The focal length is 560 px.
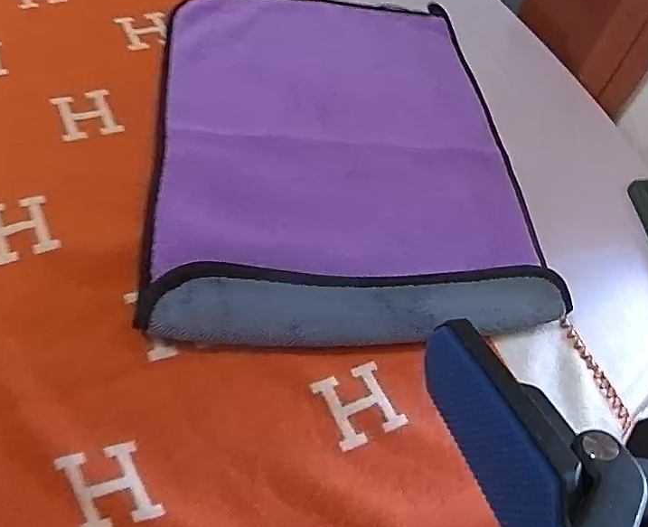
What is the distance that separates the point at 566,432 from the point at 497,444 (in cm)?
1.3

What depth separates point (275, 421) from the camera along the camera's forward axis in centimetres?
31.1

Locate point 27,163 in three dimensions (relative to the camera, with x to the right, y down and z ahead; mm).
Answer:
(-205, -66, 342)

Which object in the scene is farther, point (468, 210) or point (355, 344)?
point (468, 210)

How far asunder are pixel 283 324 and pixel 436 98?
0.264 m

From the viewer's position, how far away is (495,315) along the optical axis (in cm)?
36.9

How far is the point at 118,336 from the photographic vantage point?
0.308 metres

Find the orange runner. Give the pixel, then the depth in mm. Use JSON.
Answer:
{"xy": [27, 240], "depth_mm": 316}

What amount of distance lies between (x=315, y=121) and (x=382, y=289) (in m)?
0.147

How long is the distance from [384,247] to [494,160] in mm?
150

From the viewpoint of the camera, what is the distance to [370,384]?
33.7cm

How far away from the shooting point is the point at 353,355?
343mm

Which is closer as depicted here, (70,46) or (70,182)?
(70,182)

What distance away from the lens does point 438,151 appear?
1.452ft

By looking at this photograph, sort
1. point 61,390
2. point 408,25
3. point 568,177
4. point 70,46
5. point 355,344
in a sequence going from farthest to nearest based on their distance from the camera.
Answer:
1. point 408,25
2. point 568,177
3. point 70,46
4. point 355,344
5. point 61,390

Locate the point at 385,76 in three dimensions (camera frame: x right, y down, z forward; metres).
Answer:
(0.058, -0.161, 0.470)

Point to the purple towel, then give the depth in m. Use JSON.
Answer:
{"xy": [334, 150], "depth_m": 0.412}

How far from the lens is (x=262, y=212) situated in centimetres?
36.7

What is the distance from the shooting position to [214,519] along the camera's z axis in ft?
0.902
